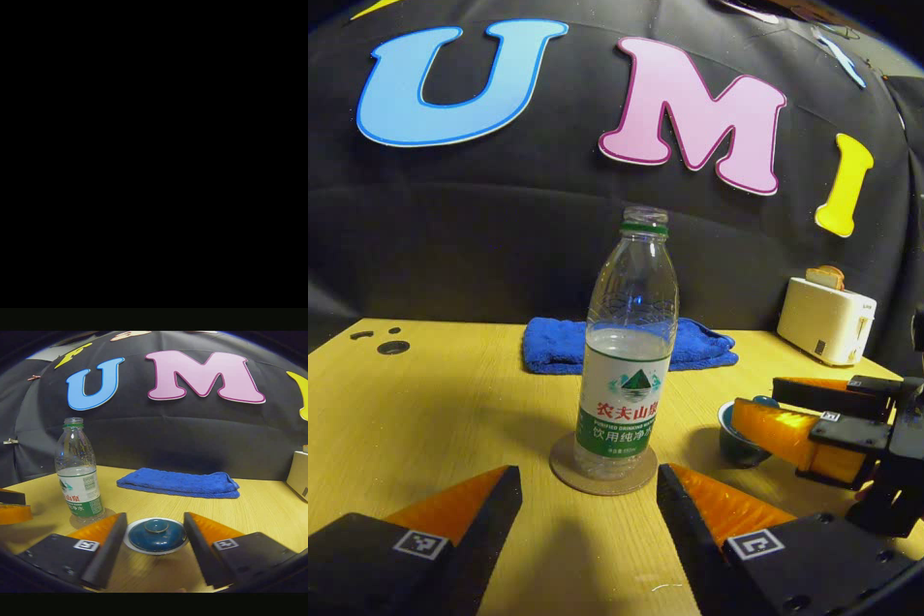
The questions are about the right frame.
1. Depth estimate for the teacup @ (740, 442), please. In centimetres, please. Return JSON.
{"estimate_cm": 24}
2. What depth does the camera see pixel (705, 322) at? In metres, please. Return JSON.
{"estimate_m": 0.60}
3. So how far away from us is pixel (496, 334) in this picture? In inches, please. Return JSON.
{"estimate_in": 19}
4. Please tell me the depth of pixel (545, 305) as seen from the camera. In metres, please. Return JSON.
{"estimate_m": 0.51}
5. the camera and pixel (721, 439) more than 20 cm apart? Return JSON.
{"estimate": true}
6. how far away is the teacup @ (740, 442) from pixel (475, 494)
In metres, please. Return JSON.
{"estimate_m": 0.22}
